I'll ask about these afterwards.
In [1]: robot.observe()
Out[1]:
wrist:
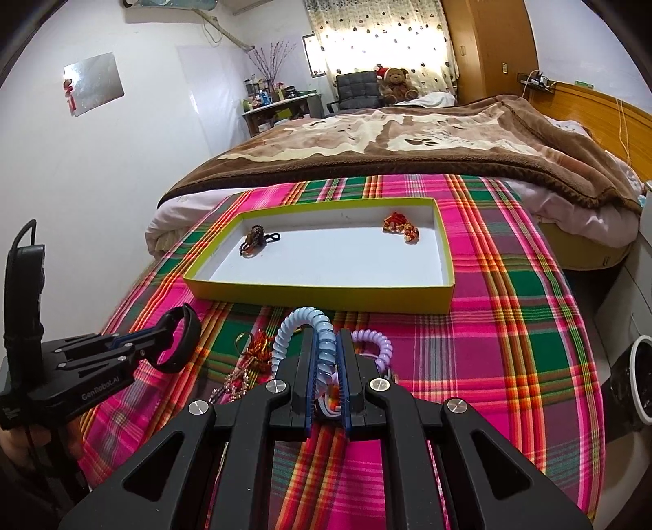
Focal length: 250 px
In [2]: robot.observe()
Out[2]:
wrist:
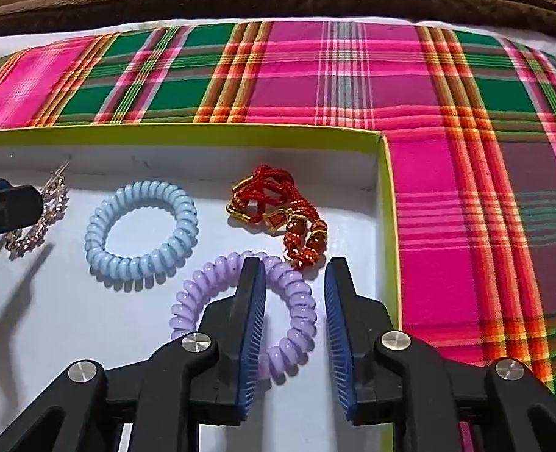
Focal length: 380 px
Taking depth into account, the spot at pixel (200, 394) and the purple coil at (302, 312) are 6.5 cm apart.
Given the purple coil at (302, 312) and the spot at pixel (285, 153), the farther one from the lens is the spot at pixel (285, 153).
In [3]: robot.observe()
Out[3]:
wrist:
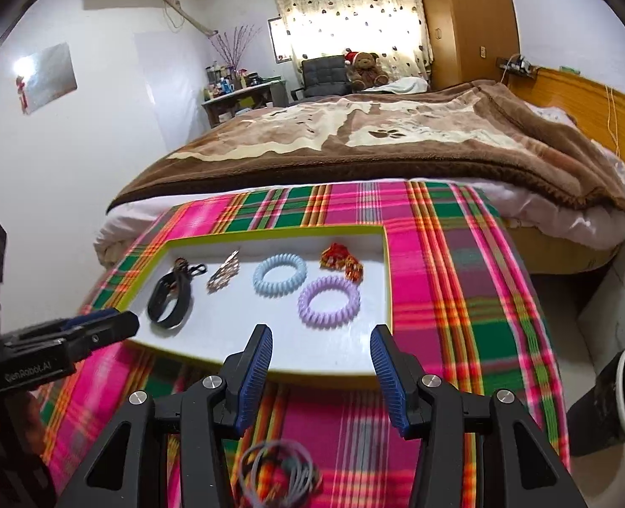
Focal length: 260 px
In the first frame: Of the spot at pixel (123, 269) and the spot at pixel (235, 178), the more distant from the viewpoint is the spot at pixel (123, 269).
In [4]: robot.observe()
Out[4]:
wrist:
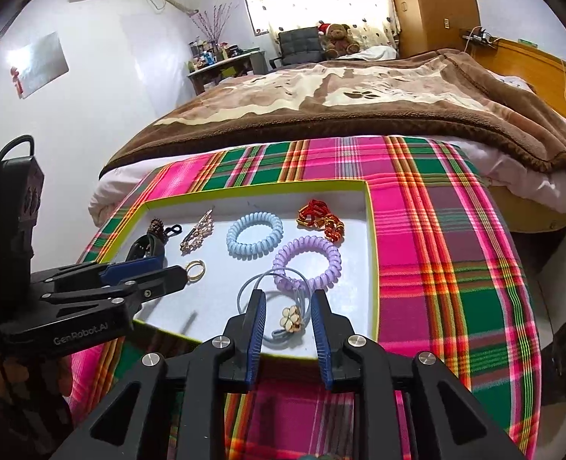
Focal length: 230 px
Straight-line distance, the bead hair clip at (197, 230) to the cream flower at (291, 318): 14.9 cm.
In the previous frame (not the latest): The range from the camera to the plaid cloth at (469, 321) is 17.7 cm.
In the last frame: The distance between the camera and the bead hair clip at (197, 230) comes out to 24.0 cm.
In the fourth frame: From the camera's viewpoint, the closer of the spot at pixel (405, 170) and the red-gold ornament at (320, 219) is the red-gold ornament at (320, 219).
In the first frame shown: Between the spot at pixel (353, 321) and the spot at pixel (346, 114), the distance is 180.3 cm.
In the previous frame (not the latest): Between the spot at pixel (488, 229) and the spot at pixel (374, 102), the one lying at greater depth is the spot at pixel (374, 102).
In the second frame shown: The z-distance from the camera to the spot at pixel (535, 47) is 30.1 cm.
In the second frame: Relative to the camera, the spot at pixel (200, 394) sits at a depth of 7.2 cm.
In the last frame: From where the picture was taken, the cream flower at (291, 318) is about 14.2 cm away.
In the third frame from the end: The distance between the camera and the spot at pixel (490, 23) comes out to 30.9 cm.
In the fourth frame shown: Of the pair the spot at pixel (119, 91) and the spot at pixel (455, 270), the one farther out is the spot at pixel (119, 91).
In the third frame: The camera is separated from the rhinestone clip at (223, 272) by 27.5 cm.
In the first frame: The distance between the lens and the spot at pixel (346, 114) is 155.2 cm.
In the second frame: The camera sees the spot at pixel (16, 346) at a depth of 13.5 cm.
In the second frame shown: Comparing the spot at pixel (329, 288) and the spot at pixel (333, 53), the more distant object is the spot at pixel (333, 53).
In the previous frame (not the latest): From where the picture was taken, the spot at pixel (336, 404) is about 15.4 cm away.
